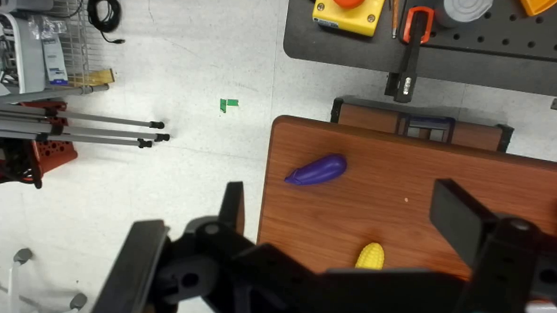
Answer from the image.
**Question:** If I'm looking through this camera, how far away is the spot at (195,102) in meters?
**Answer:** 1.38 meters

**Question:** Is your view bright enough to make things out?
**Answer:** Yes, the scene is brightly and fairly evenly lit, though the gripper itself looks very dark.

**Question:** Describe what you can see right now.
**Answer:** I'm looking down past my dark gripper at a brown wooden tabletop holding a toy-like eggplant and a yellow corn cob, with a pale floor, tripod-like legs and a dark surface with tools around it.

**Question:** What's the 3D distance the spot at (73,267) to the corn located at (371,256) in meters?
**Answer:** 1.87 meters

